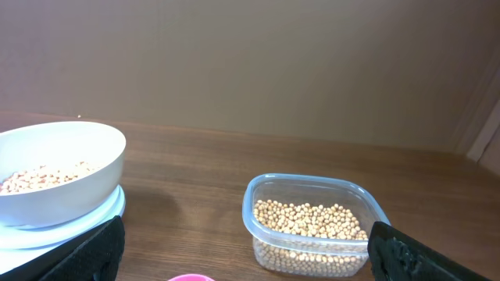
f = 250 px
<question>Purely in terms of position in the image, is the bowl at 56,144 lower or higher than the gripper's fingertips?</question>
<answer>The bowl at 56,144 is higher in the image.</answer>
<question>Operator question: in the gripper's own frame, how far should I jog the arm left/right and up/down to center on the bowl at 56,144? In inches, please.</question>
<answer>The gripper should go 10.7 in to the left and 3.2 in down.</answer>
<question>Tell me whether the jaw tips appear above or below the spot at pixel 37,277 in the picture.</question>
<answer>In the picture, the jaw tips are above the spot at pixel 37,277.</answer>
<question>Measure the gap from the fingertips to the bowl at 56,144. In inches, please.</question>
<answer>About 14.8 in straight-line.</answer>
